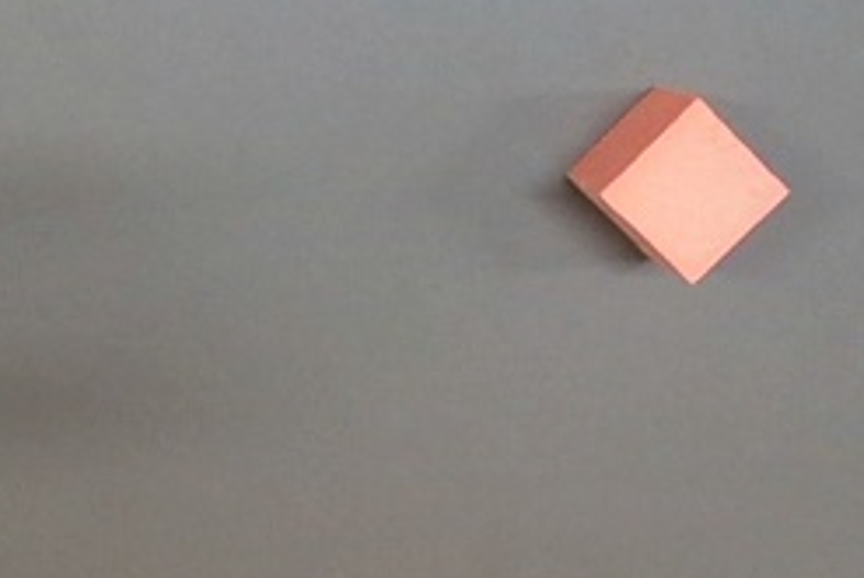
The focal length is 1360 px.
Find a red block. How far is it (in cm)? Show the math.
Location: (669, 173)
Opposite edges: (619, 122), (737, 241)
Size in pixels = sqrt((737 - 619)^2 + (241 - 122)^2) = 168 px
True size ≈ 7.5 cm
Distance from the camera = focal length * true size / size in pixels = 1360 * 7.5 / 168 = 60.7 cm
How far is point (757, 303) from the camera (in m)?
0.662
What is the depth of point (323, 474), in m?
0.676
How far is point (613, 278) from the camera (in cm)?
65.7
